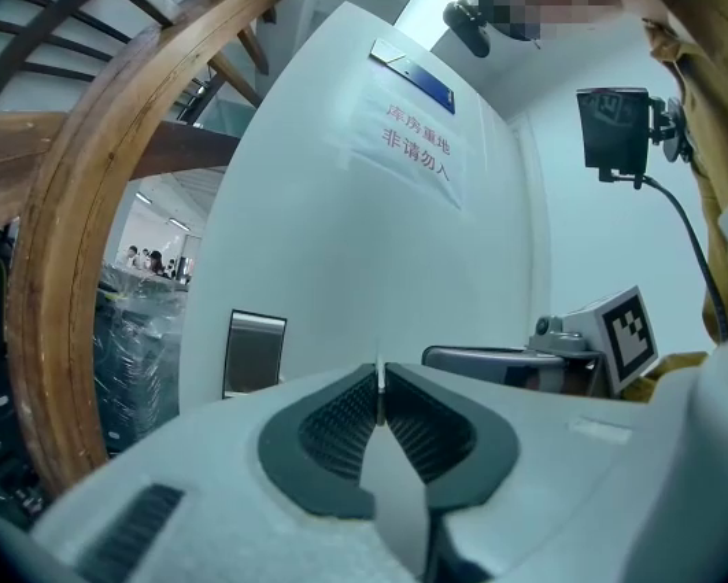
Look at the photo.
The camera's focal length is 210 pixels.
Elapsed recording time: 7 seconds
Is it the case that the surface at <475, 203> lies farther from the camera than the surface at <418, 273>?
Yes.
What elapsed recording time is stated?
7 seconds
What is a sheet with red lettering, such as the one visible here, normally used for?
Displaying a written notice
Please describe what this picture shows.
A wide-angle view over a gripper shows a white door bearing a blue sign and a notice in red Chinese characters, with curved-looking wooden beams and a room with people in the background on the left.
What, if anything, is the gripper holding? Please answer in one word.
Nothing
